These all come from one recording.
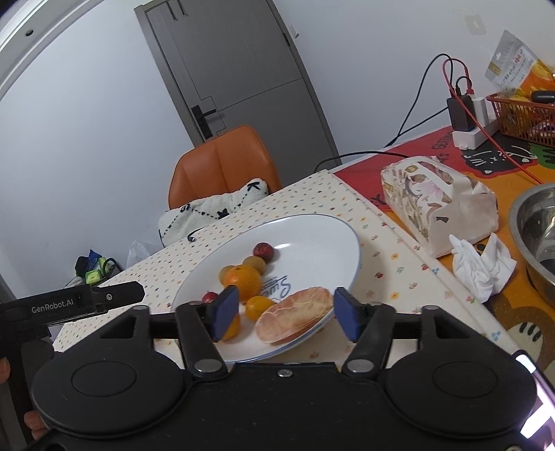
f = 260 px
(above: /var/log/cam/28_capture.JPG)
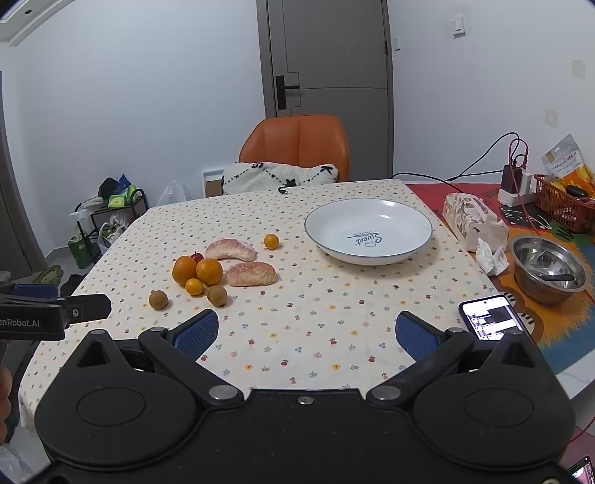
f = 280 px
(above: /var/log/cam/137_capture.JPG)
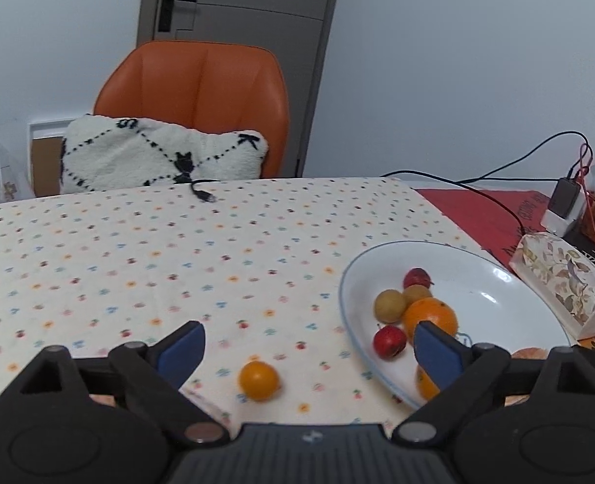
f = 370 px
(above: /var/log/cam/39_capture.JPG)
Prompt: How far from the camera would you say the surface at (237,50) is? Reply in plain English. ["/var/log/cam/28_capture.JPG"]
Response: Close to 140.5 centimetres.

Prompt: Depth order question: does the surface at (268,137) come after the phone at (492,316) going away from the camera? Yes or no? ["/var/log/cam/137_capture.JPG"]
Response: Yes.

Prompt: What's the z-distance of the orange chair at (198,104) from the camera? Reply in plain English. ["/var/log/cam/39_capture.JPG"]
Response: About 83.7 centimetres.

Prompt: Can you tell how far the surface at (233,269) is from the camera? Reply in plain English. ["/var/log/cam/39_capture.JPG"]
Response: Around 32.6 centimetres.

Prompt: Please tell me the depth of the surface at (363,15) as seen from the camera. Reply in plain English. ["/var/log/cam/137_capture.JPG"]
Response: Its depth is about 139.5 centimetres.

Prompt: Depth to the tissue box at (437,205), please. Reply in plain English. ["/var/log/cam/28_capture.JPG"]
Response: About 19.9 centimetres from the camera.

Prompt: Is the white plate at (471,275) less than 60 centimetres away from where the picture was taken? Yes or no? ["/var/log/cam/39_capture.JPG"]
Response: Yes.

